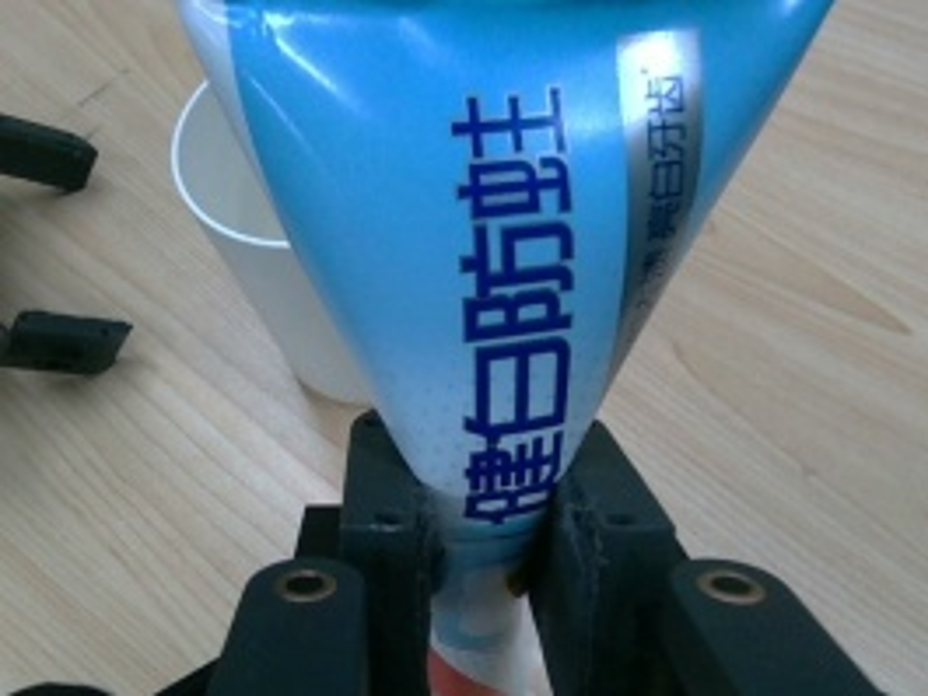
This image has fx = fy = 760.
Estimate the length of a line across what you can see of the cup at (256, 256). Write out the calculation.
Physical span ≈ 9.9 cm
Opposite edges: (182, 115), (330, 397)
Apparent span = √((330 - 182)² + (397 - 115)²) = 318 px
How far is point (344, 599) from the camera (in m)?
0.07
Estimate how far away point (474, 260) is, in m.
0.06
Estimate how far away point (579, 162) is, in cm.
6.1
